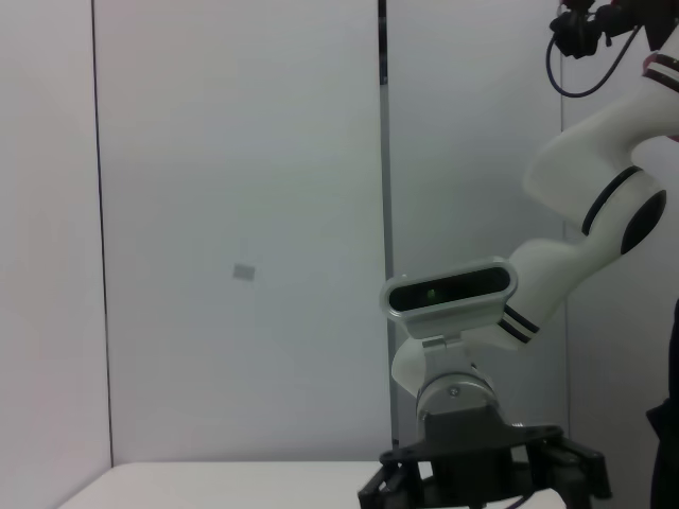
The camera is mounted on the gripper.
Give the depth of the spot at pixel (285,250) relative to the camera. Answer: 85.5cm
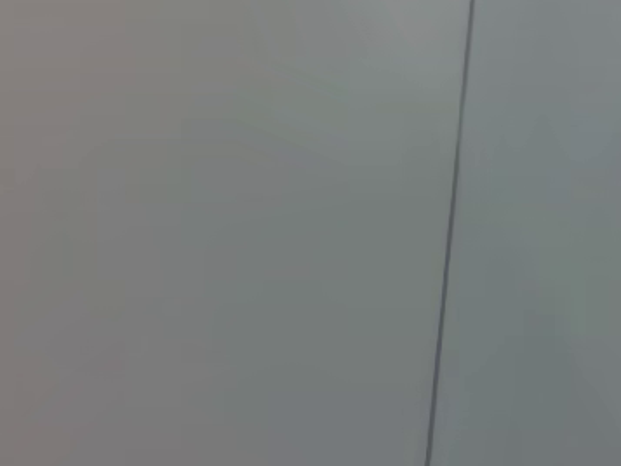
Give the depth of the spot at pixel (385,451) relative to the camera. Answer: 55.4cm
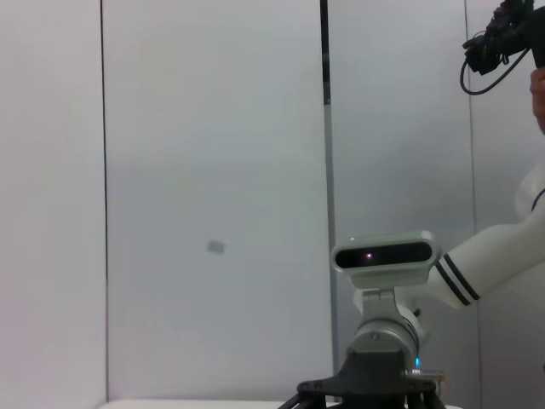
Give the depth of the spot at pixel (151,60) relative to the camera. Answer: 86.6cm
